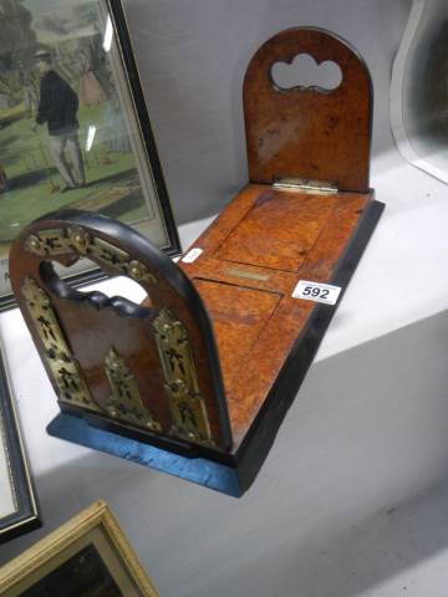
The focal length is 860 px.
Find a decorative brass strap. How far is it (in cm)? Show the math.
Pixel: (56, 348)
Edge pixels: (25, 277), (82, 407)
Apparent size = sqrt((82 - 25)^2 + (407 - 277)^2) = 142 px
Physical size: about 8.9 cm
Depth = focal length * physical size / apparent size = 860 * 8.9 / 142 = 53.9 cm
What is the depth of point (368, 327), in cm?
63.5
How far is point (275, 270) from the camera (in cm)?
66.1
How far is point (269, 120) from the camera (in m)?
0.739
